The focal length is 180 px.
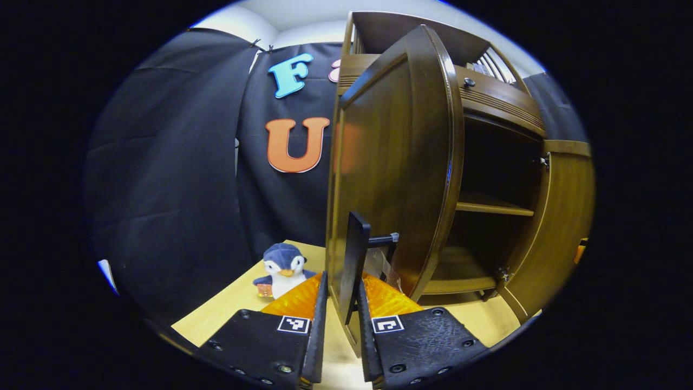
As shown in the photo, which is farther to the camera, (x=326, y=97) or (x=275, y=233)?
(x=275, y=233)

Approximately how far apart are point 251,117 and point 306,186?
0.489 meters

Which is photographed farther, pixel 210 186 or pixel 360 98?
pixel 210 186

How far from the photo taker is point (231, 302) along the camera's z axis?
315 mm

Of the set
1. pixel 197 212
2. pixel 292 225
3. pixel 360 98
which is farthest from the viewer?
pixel 292 225

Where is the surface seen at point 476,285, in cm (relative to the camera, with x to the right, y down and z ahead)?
(38.3, 29.5, 33.1)

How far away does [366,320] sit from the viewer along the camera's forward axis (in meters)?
0.068

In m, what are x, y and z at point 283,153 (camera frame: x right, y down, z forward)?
(-0.289, -0.229, 0.750)

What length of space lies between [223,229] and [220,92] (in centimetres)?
73.0

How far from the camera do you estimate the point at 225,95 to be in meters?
0.519

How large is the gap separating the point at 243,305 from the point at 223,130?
0.765 meters

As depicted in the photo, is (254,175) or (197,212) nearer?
(197,212)

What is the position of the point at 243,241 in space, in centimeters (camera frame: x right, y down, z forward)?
(-52.0, 26.2, 75.3)

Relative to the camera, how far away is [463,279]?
1.235ft

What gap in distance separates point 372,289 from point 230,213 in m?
0.802

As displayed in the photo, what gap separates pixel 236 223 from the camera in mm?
713

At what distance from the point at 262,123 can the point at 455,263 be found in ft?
3.463

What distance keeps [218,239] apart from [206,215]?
145 mm

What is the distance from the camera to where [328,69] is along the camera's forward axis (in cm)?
66.5

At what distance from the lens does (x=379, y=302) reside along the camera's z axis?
0.086 metres

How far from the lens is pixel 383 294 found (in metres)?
0.096

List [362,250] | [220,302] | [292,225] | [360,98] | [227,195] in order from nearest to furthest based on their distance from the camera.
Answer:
[362,250] → [360,98] → [220,302] → [227,195] → [292,225]

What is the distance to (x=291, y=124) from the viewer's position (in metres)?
0.721
